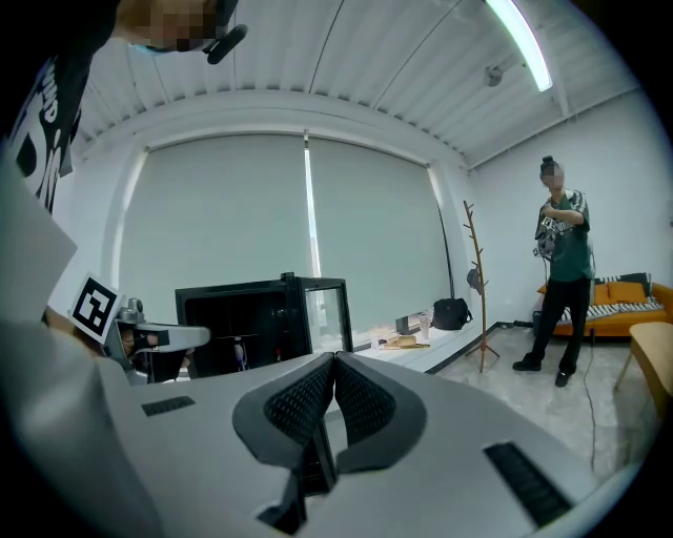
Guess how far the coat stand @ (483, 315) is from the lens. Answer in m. 1.244 metres.
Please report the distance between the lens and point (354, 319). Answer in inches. 50.9 inches.
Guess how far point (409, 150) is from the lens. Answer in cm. 165.3 centimetres.
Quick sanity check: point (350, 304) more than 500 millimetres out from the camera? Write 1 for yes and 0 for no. 1
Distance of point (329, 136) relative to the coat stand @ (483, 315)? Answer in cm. 243.3 centimetres.
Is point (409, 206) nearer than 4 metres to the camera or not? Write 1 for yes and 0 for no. 1
